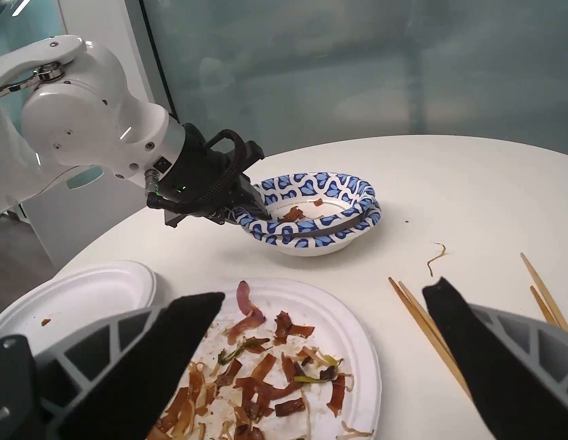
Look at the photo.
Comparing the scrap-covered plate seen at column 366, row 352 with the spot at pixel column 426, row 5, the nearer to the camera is the scrap-covered plate seen at column 366, row 352.
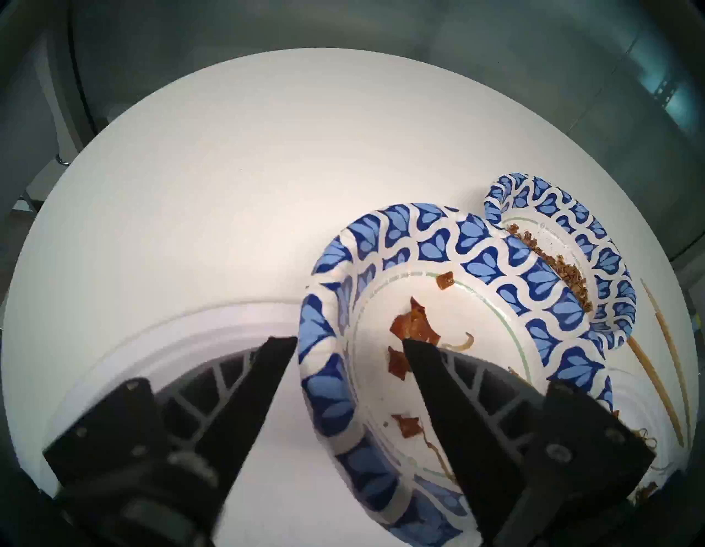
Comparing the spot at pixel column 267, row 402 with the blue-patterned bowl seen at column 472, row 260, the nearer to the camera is the spot at pixel column 267, row 402.
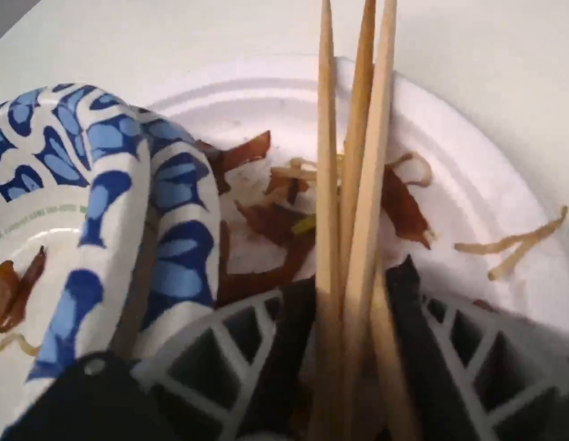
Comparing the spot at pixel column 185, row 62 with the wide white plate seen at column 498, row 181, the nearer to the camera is the wide white plate seen at column 498, row 181.
